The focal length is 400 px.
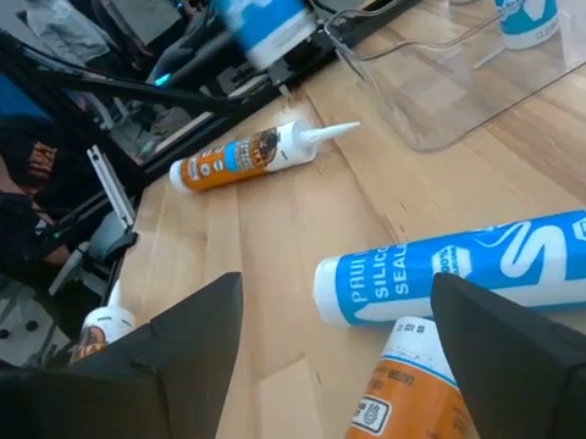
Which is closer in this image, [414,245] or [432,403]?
[432,403]

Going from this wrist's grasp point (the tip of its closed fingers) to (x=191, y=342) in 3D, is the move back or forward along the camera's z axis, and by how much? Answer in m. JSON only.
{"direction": "back", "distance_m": 0.040}

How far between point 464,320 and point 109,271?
1.880ft

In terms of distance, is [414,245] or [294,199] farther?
[294,199]

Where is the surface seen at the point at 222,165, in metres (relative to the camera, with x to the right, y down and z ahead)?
(-0.086, -0.067, 0.493)

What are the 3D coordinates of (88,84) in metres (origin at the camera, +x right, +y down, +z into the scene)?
(-0.313, -0.207, 0.614)

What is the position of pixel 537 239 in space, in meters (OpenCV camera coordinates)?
(0.118, 0.010, 0.186)

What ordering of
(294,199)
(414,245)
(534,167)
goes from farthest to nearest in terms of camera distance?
(294,199), (534,167), (414,245)

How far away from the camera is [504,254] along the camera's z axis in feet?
0.631

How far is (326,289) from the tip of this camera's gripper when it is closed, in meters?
0.139

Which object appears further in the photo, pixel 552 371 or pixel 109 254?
pixel 109 254

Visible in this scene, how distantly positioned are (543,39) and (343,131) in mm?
205

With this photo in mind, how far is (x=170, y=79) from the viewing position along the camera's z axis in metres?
0.963

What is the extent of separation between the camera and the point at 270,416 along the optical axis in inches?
10.19

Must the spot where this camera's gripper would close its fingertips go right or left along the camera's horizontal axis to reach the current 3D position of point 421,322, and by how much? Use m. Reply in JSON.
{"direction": "right", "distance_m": 0.049}

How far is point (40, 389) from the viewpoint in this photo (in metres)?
0.036

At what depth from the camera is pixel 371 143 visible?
414mm

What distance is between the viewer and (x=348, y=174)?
0.398m

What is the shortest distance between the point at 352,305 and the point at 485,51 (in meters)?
0.334

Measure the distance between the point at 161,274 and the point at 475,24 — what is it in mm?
478

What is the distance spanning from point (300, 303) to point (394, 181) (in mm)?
137

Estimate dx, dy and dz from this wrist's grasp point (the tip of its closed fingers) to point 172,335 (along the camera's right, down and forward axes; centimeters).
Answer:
(-3.4, 0.1, -4.0)

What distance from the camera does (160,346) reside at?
0.214 ft

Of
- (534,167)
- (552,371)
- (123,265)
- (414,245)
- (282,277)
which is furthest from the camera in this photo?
(123,265)

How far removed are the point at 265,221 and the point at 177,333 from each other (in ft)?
1.166

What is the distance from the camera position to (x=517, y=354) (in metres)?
0.070

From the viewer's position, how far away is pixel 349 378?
0.805 feet
